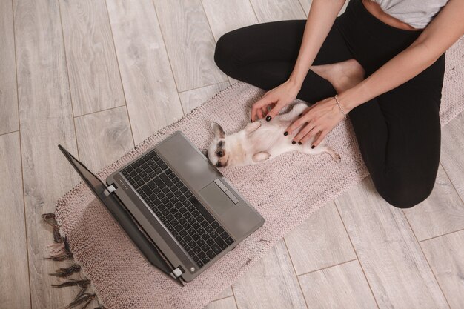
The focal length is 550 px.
Question: How long is the rug tassel at pixel 74,283 physically?
Answer: 0.09 meters

Question: How far are the laptop keyboard at pixel 177,209 and the rug tassel at pixel 74,283 from each other?
Answer: 0.30 meters

